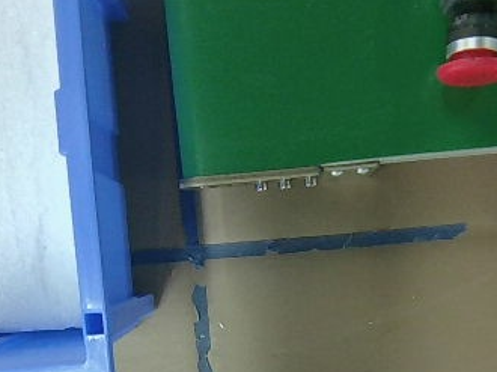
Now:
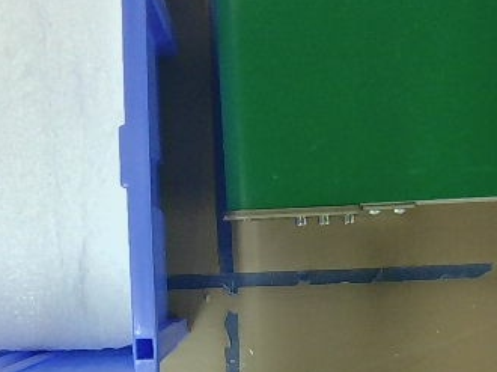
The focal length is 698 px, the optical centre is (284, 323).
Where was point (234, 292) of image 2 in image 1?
[200, 265]
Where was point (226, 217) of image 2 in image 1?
[183, 185]
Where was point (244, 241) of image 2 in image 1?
[208, 211]
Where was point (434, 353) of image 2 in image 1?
[410, 319]
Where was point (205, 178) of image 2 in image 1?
[165, 148]
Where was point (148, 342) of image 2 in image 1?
[97, 317]
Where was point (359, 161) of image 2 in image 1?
[317, 120]
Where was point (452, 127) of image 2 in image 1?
[413, 79]
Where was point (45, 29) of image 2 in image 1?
out of view
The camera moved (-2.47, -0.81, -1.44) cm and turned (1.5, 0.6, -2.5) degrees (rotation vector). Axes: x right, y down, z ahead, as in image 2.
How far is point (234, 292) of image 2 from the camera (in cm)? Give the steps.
Match in image 1: (200, 265)
Lens distortion: small
With the camera's turn undone = (200, 265) rotated by (-1.5, -0.6, 2.5) degrees = (195, 280)
Shift in x = 195 - 234 = -39 px
Pixels from centre = 195 - 284 = -89 px
Depth = (focal length * move right - pixels from centre * move ahead) / shift = (698 * (-2.47) - (-89) * (-1.44)) / (-39) = (-1724.06 - 128.16) / (-39) = -1852.22 / (-39) = 47.5 cm
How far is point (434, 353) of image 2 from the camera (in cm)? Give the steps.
Match in image 1: (410, 319)
Lens distortion: small
With the camera's turn undone = (410, 319) rotated by (-1.5, -0.6, 2.5) degrees = (402, 343)
Shift in x = 402 - 434 = -32 px
Pixels from centre = 402 - 284 = 118 px
Depth = (focal length * move right - pixels from centre * move ahead) / shift = (698 * (-2.47) - 118 * (-1.44)) / (-32) = (-1724.06 - (-169.92)) / (-32) = -1554.14 / (-32) = 48.6 cm
